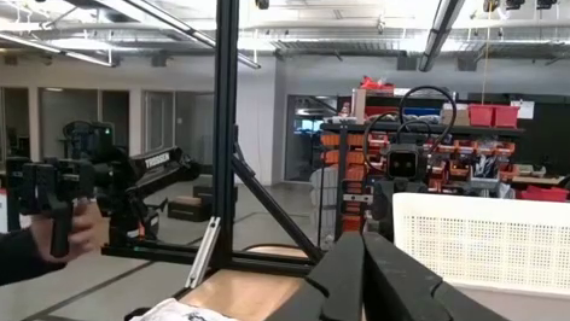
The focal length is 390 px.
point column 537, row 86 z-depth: 3.98 meters.
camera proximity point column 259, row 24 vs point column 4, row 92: Point column 259, row 24.
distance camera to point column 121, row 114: 5.30 meters.
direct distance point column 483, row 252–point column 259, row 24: 4.39 meters.
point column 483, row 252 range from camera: 0.41 meters.
